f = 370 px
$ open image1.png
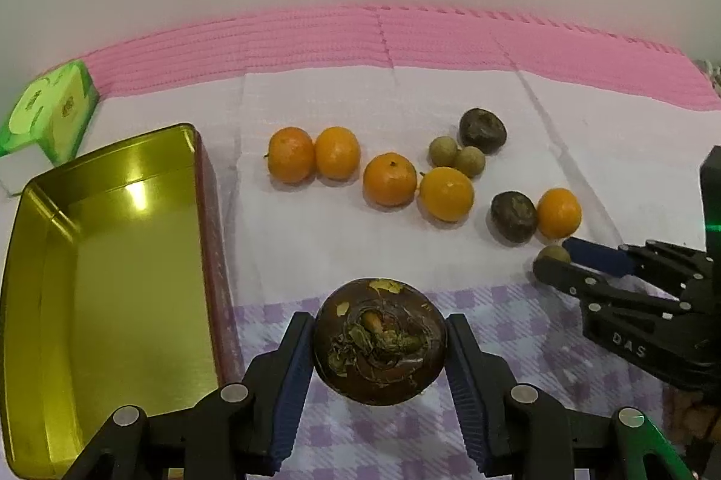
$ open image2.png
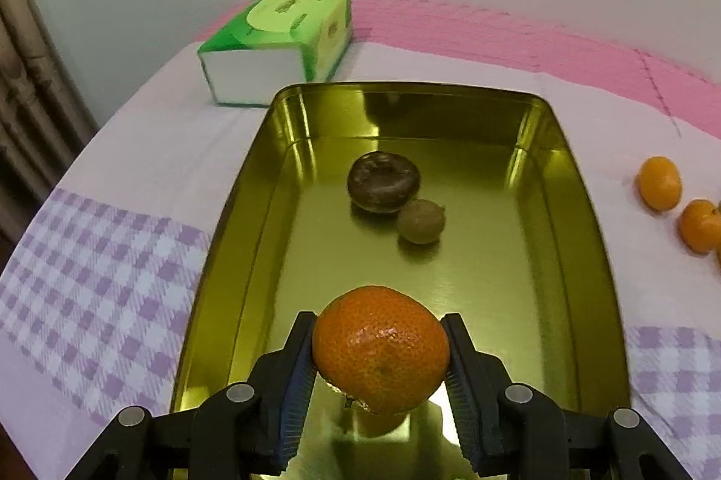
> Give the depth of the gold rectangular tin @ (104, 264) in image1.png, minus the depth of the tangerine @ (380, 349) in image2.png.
14.2cm
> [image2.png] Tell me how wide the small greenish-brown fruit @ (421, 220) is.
2.6cm
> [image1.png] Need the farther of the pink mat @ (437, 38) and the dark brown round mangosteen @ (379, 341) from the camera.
The pink mat
